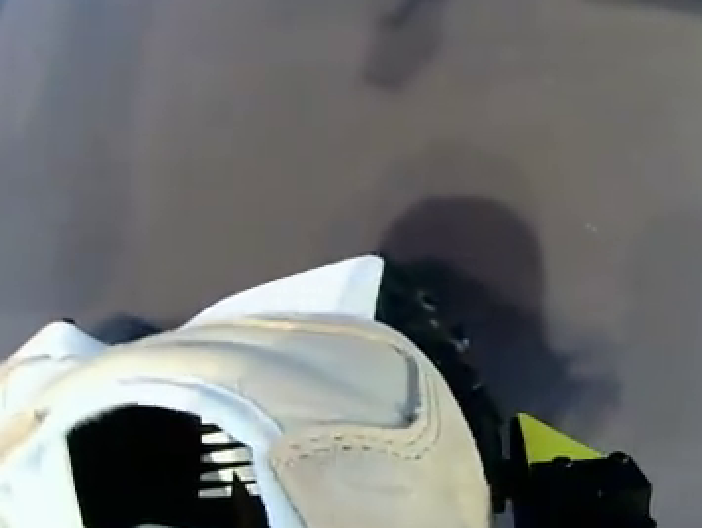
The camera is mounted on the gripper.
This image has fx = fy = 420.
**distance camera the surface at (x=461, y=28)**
15.4 cm

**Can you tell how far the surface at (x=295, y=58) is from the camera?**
17.4 cm

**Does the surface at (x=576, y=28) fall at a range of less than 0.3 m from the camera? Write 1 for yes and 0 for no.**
1

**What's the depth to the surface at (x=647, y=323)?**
14.3 cm

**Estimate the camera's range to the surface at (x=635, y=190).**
14.0 cm

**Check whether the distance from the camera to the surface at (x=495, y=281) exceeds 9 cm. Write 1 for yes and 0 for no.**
1

